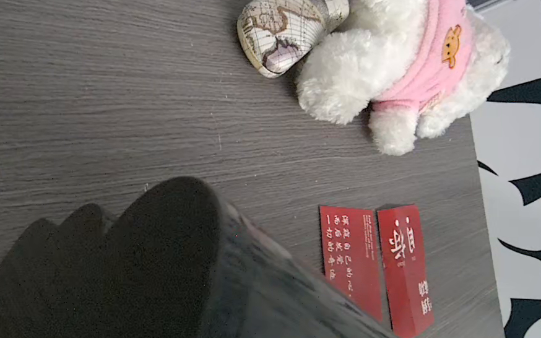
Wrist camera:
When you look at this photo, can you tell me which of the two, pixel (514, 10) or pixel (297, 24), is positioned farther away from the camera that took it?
My answer is pixel (514, 10).
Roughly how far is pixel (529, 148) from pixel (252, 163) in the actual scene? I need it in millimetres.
I'd say 602 millimetres.
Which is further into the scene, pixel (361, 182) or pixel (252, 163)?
Pixel (361, 182), it's more distant.
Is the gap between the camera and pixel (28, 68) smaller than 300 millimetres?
Yes
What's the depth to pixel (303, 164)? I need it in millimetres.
Estimated at 424 millimetres.
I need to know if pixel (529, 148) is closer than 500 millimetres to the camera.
No
